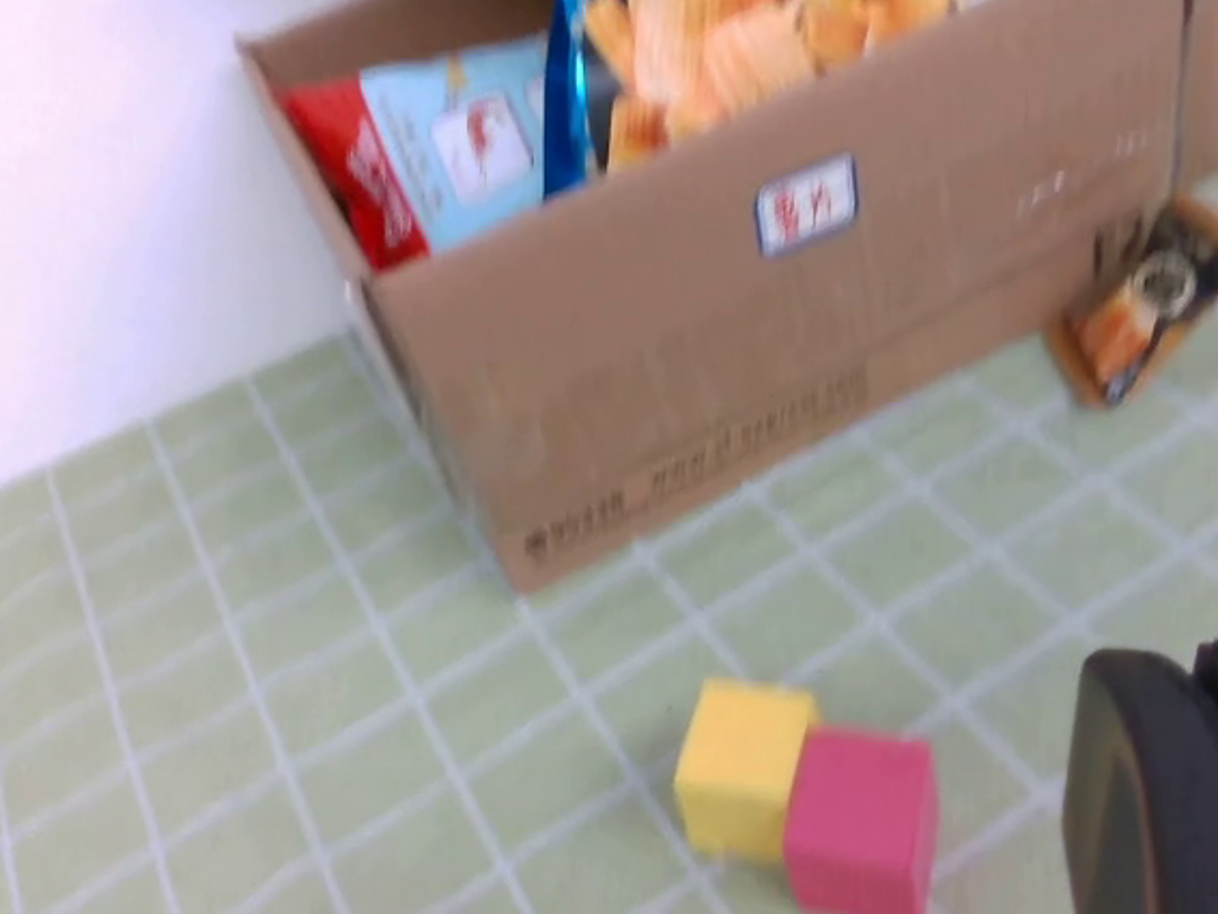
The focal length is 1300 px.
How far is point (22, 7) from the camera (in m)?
0.503
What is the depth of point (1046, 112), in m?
0.467
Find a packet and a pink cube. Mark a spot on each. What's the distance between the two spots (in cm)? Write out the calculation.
Packet: pixel (1109, 345), depth ≈ 50.1 cm
Pink cube: pixel (866, 796), depth ≈ 36.4 cm
Offset across the image ≈ 17.6 cm
Depth offset = 50.1 - 36.4 = 13.7 cm
Distance = sqrt(offset across the image^2 + depth offset^2) = sqrt(17.6^2 + 13.7^2) = 22.3 cm
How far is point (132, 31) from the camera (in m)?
0.525
